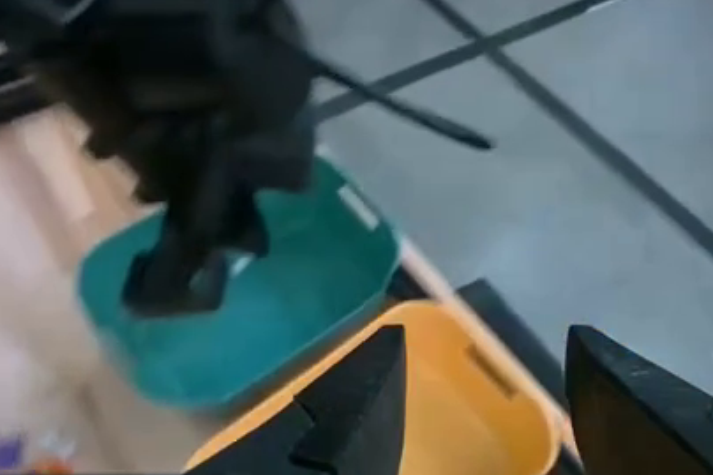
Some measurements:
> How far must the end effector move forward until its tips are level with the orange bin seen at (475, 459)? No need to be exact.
Around 9 in
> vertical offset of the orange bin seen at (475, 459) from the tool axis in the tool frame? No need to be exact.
9 in down
